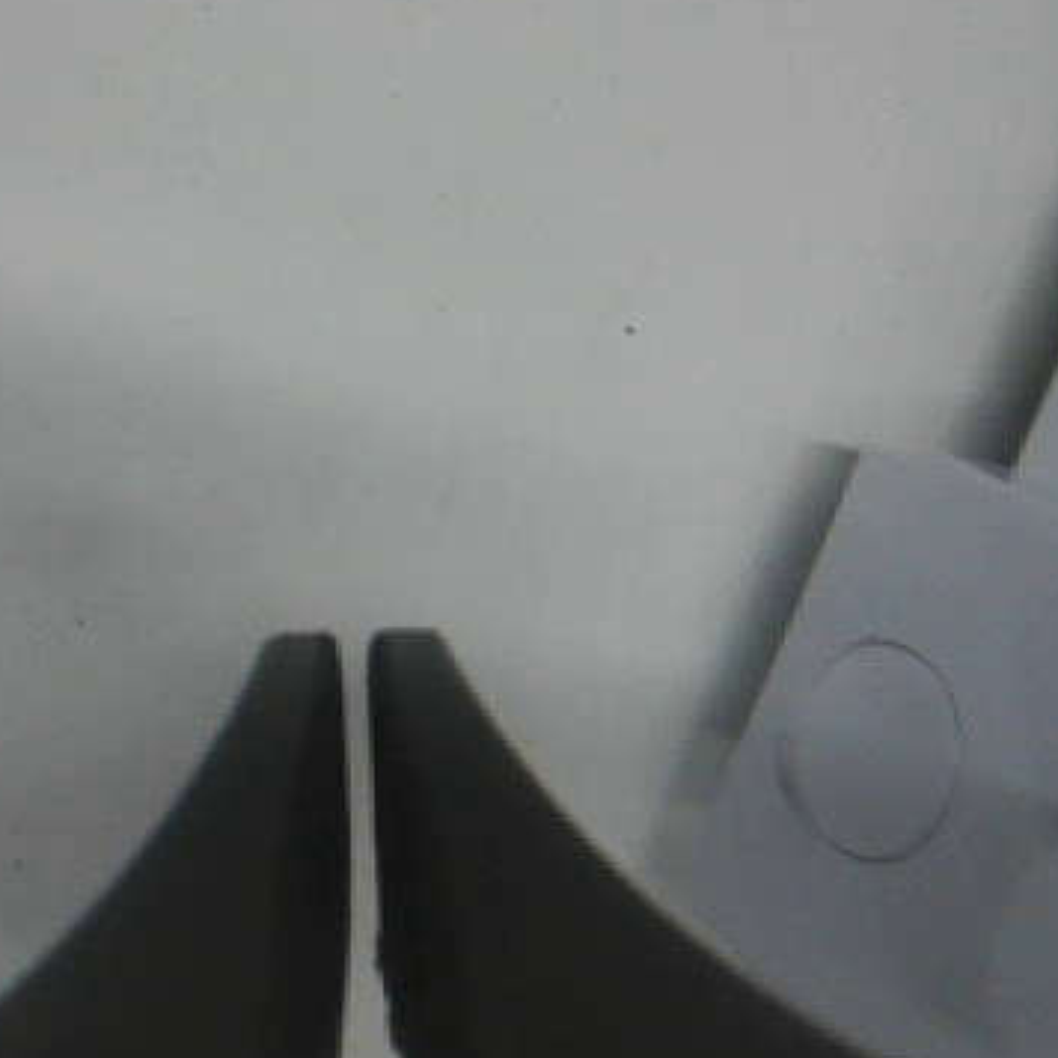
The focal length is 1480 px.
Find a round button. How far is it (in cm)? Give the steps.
Position in the image: (887, 735)
Edge pixels: (818, 830), (937, 678)
Span in pixels = √((937 − 818)² + (830 − 678)²) = 193 px
True span ≈ 3.1 cm
Depth = focal length × true span / span in pixels = 1480 × 3.1 / 193 = 23.8 cm
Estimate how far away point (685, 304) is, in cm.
25.9
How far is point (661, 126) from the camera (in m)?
0.246
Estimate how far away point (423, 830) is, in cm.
9.0
